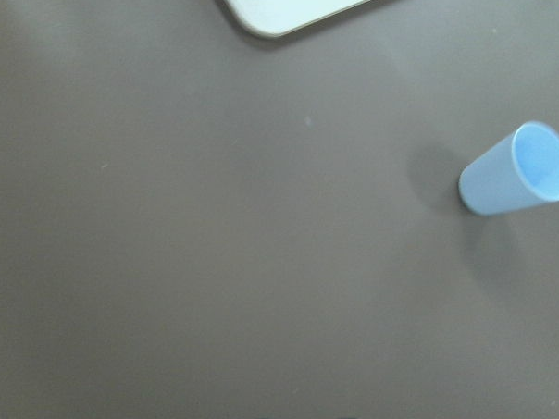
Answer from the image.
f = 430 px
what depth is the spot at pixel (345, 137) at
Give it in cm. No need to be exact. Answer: 44
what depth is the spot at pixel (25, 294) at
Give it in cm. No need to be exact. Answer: 30
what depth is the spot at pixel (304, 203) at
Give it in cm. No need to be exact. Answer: 40
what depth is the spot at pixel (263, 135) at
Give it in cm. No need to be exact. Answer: 41
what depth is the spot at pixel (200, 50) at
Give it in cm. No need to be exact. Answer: 41
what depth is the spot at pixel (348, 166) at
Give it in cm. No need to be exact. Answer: 43
